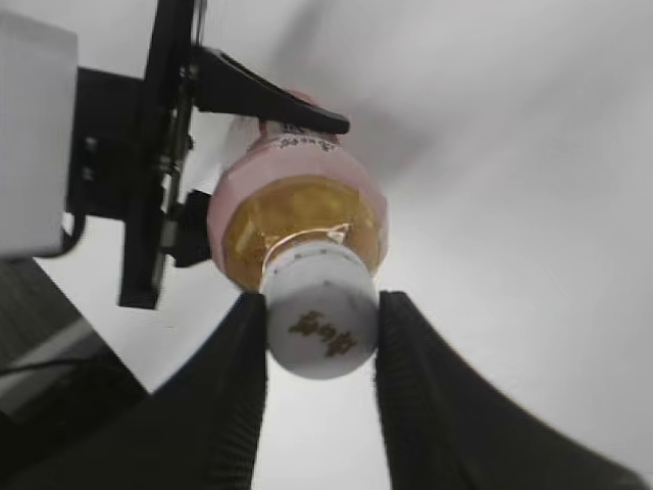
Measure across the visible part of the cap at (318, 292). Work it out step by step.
Physical size ≈ 3.4 cm
Opposite edges: (311, 241), (331, 376)
Size in the image = √((331 - 311)² + (376 - 241)²) = 136 px
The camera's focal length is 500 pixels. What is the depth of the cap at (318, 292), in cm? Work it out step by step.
Depth = focal length · physical size / size in the image = 500 · 3.4 / 136 = 12.5 cm
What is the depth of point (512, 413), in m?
0.072
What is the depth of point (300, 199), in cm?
15.1
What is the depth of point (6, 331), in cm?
123.8
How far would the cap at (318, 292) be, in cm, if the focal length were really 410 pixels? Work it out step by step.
Depth = focal length · physical size / size in the image = 410 · 3.4 / 136 = 10.2 cm
